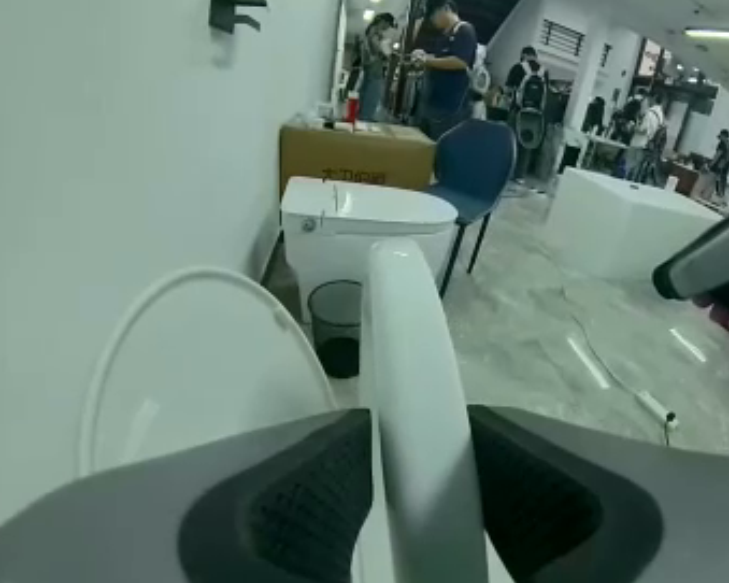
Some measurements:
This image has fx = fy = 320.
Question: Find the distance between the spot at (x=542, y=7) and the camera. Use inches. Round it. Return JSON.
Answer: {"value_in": 110}

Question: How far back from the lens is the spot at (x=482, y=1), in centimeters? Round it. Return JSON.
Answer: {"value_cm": 320}

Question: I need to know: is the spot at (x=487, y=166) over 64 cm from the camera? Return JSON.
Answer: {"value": true}

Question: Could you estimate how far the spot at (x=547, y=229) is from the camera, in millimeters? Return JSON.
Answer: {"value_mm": 2253}

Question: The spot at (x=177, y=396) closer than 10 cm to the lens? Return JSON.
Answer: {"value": false}

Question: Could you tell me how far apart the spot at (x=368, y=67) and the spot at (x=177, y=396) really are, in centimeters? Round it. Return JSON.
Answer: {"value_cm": 424}

